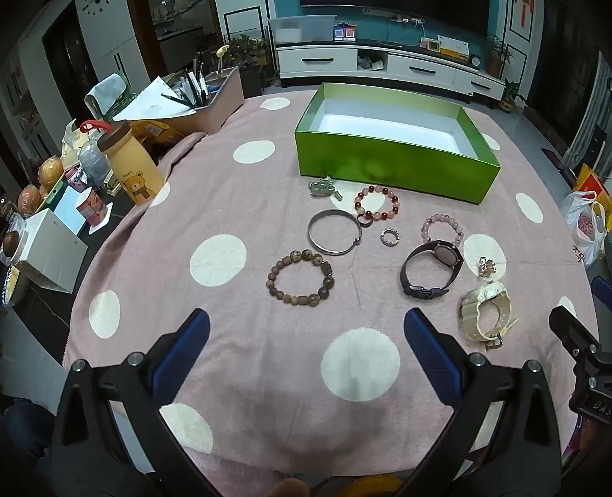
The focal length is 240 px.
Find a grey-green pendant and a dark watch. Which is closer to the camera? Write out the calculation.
Grey-green pendant: pixel (323, 186), depth ≈ 29.5 cm
Dark watch: pixel (430, 273), depth ≈ 22.8 cm
Comparison: 22.8 < 29.5
Closer: dark watch
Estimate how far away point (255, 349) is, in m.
0.200
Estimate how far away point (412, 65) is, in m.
1.307
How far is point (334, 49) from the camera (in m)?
1.290
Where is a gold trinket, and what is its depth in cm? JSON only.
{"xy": [487, 266], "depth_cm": 21.3}
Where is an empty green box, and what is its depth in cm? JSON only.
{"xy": [394, 161], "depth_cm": 26.4}
